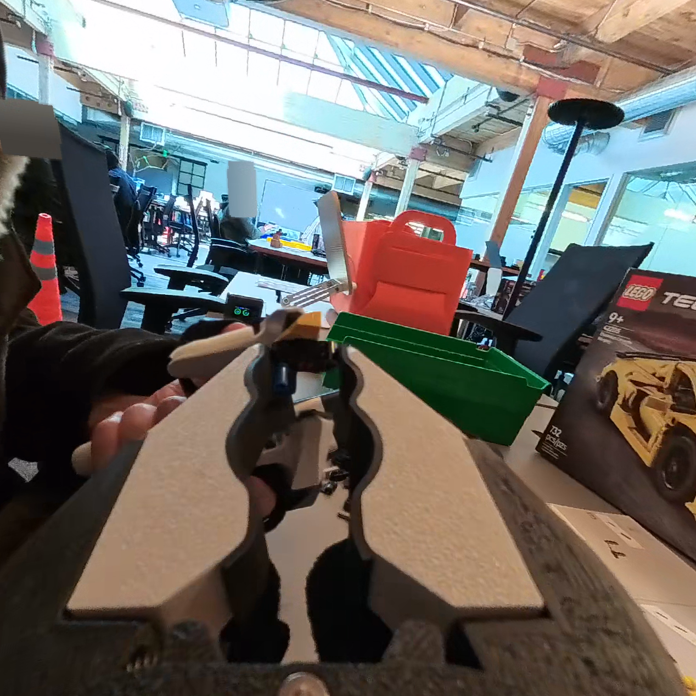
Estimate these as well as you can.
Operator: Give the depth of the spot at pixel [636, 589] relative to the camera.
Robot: That's 14.3 in.
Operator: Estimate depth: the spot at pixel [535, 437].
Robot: Estimated at 27.8 in.
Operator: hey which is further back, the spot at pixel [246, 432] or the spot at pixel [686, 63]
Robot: The spot at pixel [686, 63] is further.
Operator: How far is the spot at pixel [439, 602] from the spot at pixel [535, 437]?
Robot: I'd say 27.9 in.
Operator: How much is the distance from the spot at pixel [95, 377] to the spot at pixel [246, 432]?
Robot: 9.6 in
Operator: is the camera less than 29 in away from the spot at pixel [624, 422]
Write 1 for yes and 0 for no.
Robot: 1
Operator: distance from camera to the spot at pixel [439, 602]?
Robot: Around 2.4 in.
